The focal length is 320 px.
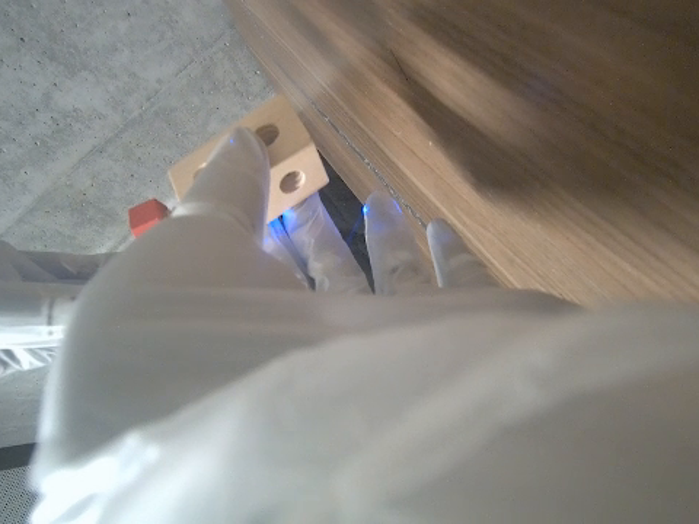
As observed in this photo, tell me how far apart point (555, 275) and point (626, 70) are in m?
0.117

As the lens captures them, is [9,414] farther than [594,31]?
Yes

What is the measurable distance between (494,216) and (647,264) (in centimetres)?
8.7

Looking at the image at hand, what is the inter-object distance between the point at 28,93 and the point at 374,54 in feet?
2.245

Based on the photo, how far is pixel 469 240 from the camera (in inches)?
10.44

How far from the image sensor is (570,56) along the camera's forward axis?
98 mm

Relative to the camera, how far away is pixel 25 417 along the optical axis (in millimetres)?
1107

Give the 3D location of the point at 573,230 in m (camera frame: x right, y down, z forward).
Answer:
(0.099, -0.013, 0.145)

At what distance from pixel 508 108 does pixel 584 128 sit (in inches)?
1.27

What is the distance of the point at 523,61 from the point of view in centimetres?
11.3

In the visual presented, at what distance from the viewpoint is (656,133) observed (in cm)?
9.0

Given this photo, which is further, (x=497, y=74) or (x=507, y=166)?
(x=507, y=166)

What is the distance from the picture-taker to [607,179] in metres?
0.113

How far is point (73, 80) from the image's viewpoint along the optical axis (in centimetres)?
58.0

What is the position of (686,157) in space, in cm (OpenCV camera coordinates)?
(8.9, -2.5, 8.7)

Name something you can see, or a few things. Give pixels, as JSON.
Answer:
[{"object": "screw", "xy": [146, 219]}, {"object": "block", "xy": [268, 157]}]

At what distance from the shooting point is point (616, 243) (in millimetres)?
128

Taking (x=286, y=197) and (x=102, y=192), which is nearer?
(x=286, y=197)
